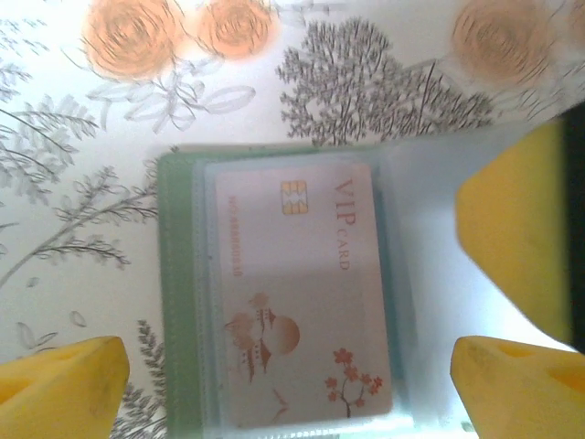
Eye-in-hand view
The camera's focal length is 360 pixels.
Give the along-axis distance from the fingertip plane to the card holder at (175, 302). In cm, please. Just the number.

3.4

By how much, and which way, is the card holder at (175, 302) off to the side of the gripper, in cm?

4.5 left

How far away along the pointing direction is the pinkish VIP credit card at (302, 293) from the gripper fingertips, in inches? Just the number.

1.1

